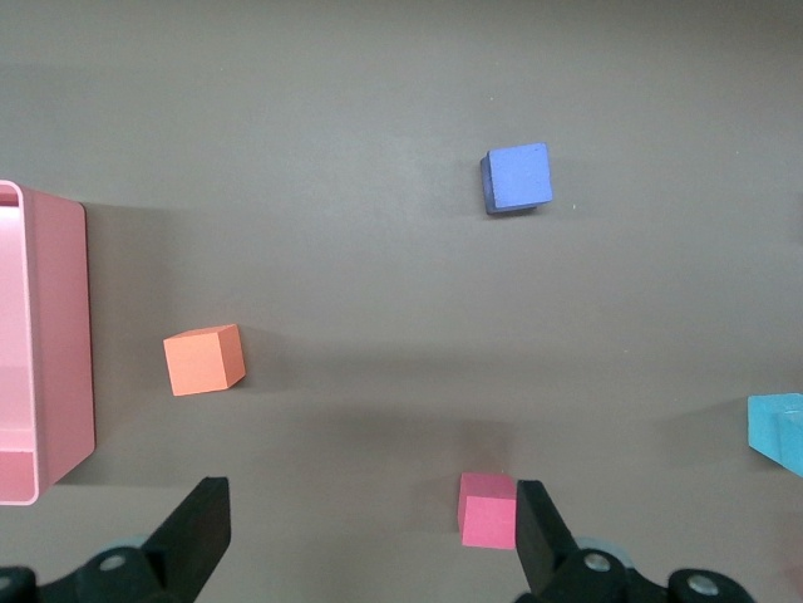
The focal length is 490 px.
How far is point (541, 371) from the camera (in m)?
0.572
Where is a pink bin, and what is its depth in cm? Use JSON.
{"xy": [45, 344], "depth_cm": 49.2}
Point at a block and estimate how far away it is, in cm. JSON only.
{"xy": [205, 357], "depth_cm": 51.1}
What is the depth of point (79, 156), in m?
0.550
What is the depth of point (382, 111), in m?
0.541
